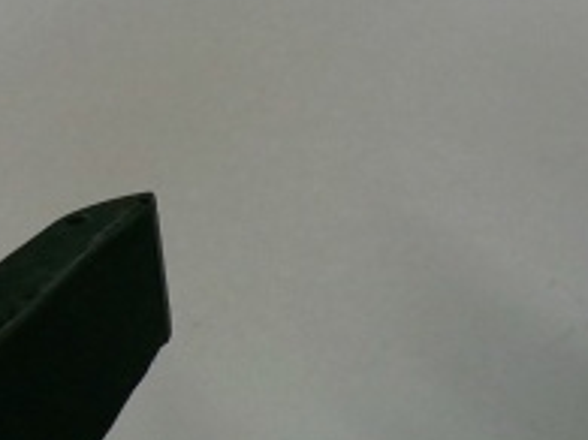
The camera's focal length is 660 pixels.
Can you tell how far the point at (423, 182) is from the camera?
179 millimeters.

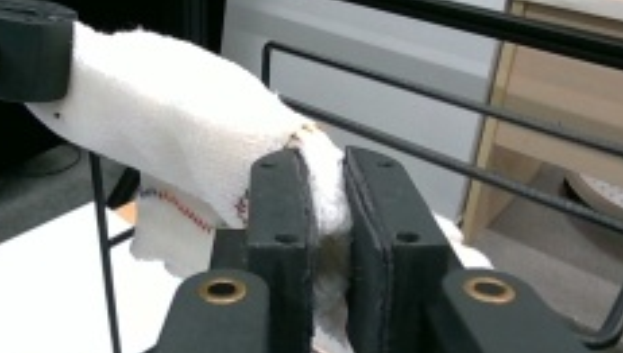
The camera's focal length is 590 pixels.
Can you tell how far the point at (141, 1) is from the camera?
1547 millimeters.

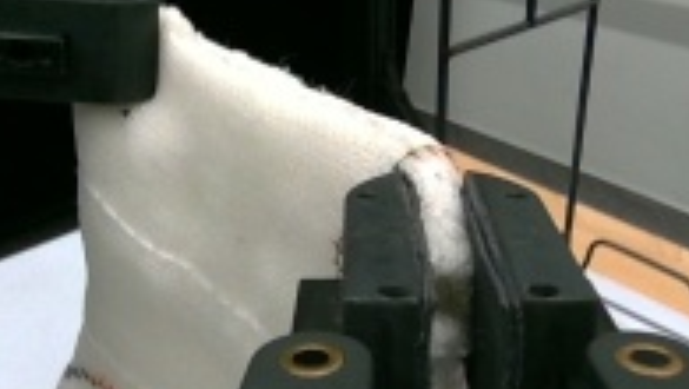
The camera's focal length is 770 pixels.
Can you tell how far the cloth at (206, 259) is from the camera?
171 millimeters.

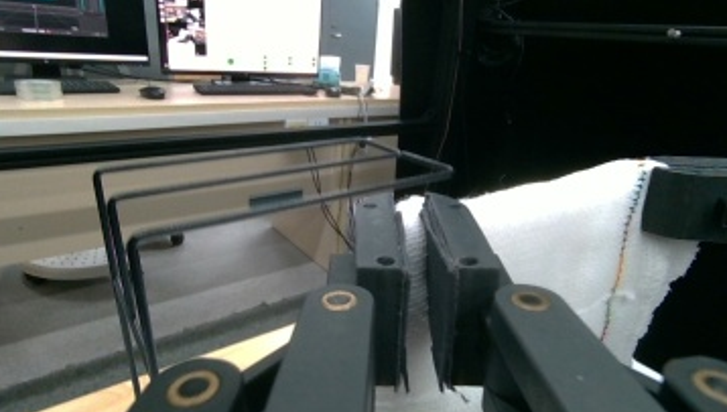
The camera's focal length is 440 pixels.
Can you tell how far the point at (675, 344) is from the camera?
1172 millimeters.

